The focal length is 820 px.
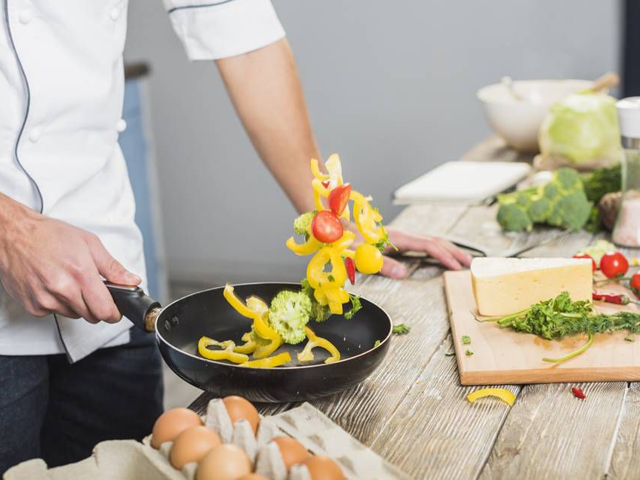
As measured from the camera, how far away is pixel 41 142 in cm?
117

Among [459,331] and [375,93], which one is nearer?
[459,331]

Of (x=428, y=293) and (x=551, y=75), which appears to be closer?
(x=428, y=293)

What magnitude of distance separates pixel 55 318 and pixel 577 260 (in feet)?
2.51

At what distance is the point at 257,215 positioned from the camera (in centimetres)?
397

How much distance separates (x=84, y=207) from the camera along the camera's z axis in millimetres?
1251

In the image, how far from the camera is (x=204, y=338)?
1.07m

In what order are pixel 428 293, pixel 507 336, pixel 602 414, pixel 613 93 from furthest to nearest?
pixel 613 93 → pixel 428 293 → pixel 507 336 → pixel 602 414

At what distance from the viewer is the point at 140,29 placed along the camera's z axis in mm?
3980

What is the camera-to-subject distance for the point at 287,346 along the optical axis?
1076mm

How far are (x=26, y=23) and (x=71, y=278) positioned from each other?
375mm

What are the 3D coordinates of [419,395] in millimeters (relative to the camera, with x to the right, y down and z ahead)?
(123, 191, 1010)

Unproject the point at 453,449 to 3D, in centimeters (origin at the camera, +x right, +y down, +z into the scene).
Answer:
(14, 23, 88)

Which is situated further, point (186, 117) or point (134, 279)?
point (186, 117)

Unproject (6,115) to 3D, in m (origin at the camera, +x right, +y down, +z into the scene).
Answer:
(-0.43, -0.17, 1.12)

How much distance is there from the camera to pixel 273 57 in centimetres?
143

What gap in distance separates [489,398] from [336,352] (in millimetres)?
199

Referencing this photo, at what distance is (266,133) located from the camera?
4.76 ft

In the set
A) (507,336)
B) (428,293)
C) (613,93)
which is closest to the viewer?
(507,336)

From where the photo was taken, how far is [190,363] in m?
0.94

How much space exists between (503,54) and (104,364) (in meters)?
2.43

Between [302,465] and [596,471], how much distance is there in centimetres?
33

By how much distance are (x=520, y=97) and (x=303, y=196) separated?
1162 millimetres
